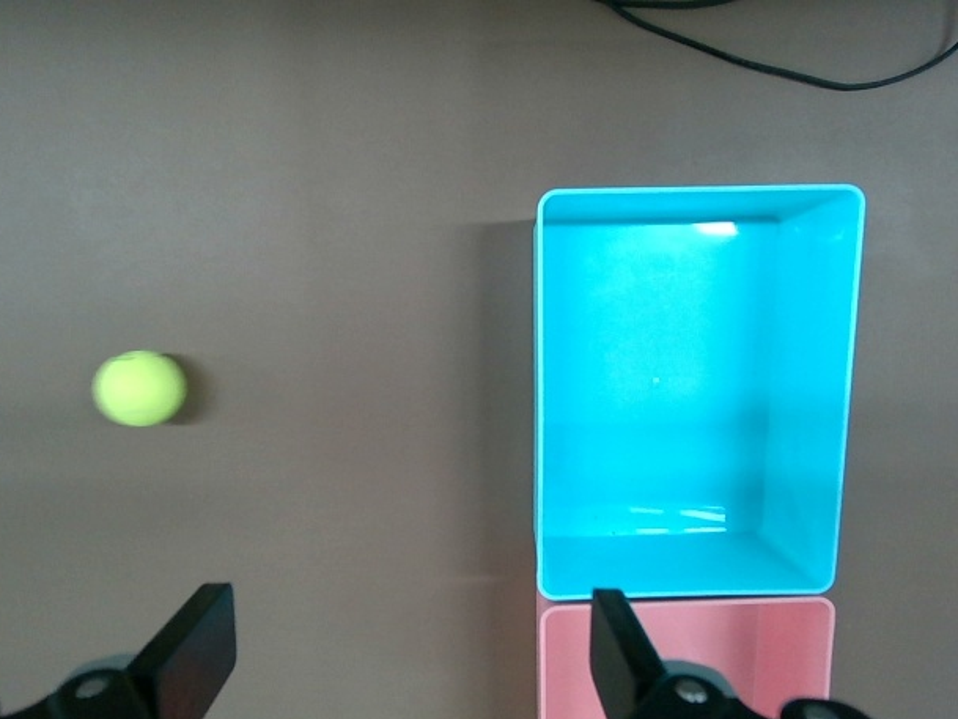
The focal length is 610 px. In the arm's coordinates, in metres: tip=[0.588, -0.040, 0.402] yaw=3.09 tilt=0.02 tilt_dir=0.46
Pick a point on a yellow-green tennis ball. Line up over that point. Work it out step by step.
Yellow-green tennis ball: at (137, 389)
Where the gripper would land: (448, 391)
Gap right in the picture ≈ -0.265 m
Gap up in the picture ≈ 0.009 m
Picture right, in the arm's axes = (cos(yaw), sin(yaw)) = (cos(3.09), sin(3.09)) = (-0.999, 0.052)
Picture up, in the arm's axes = (-sin(yaw), cos(yaw)) = (-0.052, -0.999)
Move = gap right × picture right + gap up × picture up = -0.265 × (-0.999, 0.052) + 0.009 × (-0.052, -0.999) = (0.264, -0.023) m
New position = tip + move = (0.588, -0.040) + (0.264, -0.023) = (0.852, -0.063) m
Length of the move = √(0.264² + (-0.023)²) = 0.265 m
Lined up before moving (within 0.02 m)? 0.265 ≥ 0.02, so no
